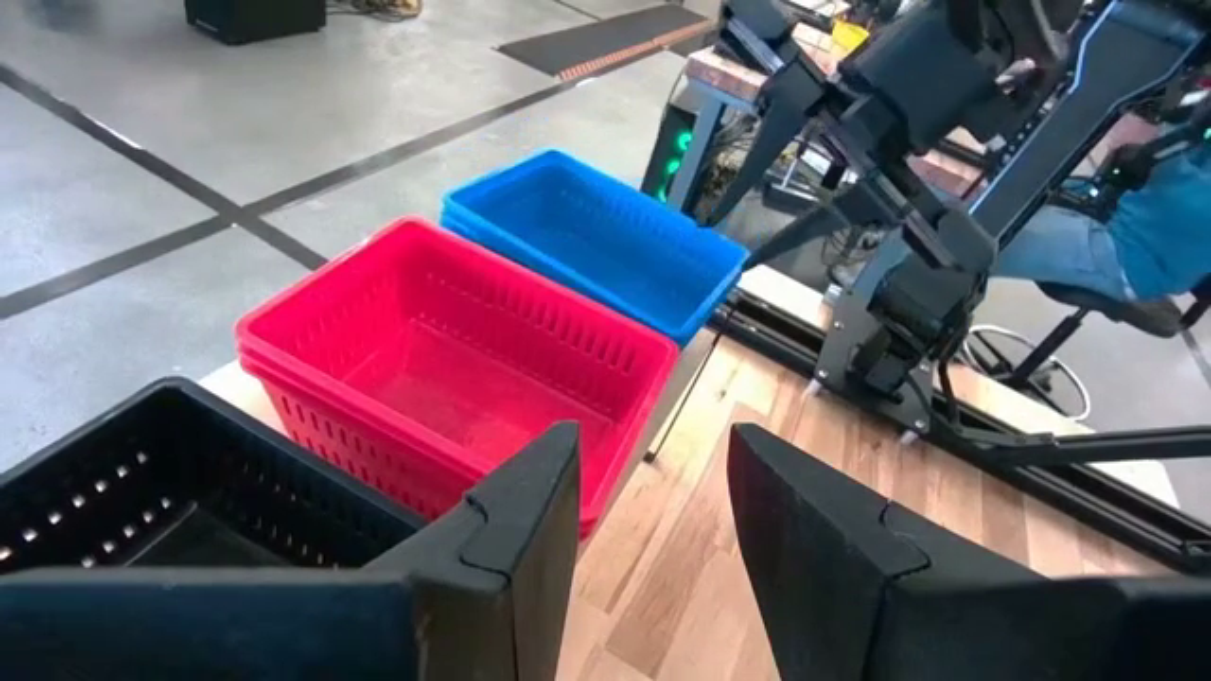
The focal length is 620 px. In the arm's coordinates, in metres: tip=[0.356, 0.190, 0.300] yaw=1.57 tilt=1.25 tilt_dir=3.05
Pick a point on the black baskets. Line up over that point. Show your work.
Black baskets: at (171, 494)
Where the gripper would land: below the picture
Error right in the picture ≈ -0.144 m
Error up in the picture ≈ 0.069 m
Picture right, in the arm's axes = (cos(yaw), sin(yaw)) = (cos(1.57), sin(1.57)) = (0.001, 1.000)
Picture up, in the arm's axes = (-sin(yaw), cos(yaw)) = (-1.000, 0.001)
Move = error right × picture right + error up × picture up = -0.144 × (0.001, 1.000) + 0.069 × (-1.000, 0.001) = (-0.069, -0.144) m
New position = tip + move = (0.356, 0.190) + (-0.069, -0.144) = (0.287, 0.046) m
Distance to move = √((-0.069)² + (-0.144)²) = 0.160 m
Lined up before the move (within 0.02 m)? 0.160 ≥ 0.02, so no
